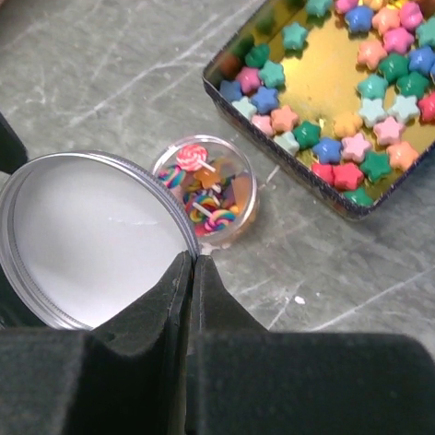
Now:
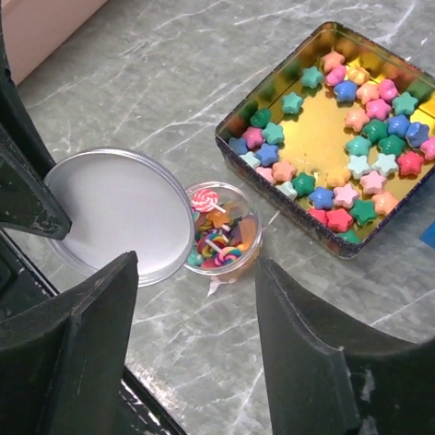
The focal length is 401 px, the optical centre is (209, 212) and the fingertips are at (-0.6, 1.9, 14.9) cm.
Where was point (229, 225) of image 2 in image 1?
[220, 185]
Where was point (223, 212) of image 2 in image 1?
[212, 171]
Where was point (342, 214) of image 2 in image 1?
[351, 169]
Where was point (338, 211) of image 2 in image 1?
[347, 166]
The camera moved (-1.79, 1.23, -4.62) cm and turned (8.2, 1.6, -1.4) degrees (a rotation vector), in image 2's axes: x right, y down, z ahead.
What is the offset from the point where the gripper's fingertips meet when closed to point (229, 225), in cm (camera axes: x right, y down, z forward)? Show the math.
In image 1: (220, 185)
Lens distortion: small
With the camera's turn undone = (220, 185) rotated by (-8.2, -1.6, 1.4) degrees = (209, 243)
Parallax in x = 209 - 229 = -20 px
Pixels from centre = 209 - 209 = 0 px
Depth = (focal length * move right - pixels from centre * move ahead) / parallax = (401 * (-1.79) - 0 * (-4.62)) / (-20) = (-717.79 - 0) / (-20) = -717.79 / (-20) = 35.9 cm
Right of the camera = (x - centre x) * depth / focal length = (229 - 209) * 35.9 / 401 = 1.8 cm
Down from the camera = (y - centre y) * depth / focal length = (225 - 212) * 35.9 / 401 = 1.2 cm
Offset = (right, down, depth) - fingertips = (1.8, 1.2, 35.9) - (-0.6, 1.9, 14.9) = (2.4, -0.7, 21.0) cm
Between the fingers? no
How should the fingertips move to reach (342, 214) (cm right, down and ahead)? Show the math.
In image 1: (351, 169)
Lens distortion: small
With the camera's turn undone = (351, 169) rotated by (-8.2, -1.6, 1.4) degrees = (338, 230)
Parallax in y = 230 - 214 = 16 px
Pixels from centre = 230 - 212 = 18 px
Depth = (focal length * move down - pixels from centre * move ahead) / parallax = (401 * 1.23 - 18 * (-4.62)) / 16 = (493.23 - (-83.16)) / 16 = 576.39 / 16 = 36.0 cm
Right of the camera = (x - centre x) * depth / focal length = (342 - 209) * 36.0 / 401 = 11.9 cm
Down from the camera = (y - centre y) * depth / focal length = (214 - 212) * 36.0 / 401 = 0.2 cm
Offset = (right, down, depth) - fingertips = (11.9, 0.2, 36.0) - (-0.6, 1.9, 14.9) = (12.5, -1.7, 21.1) cm
Between the fingers? no
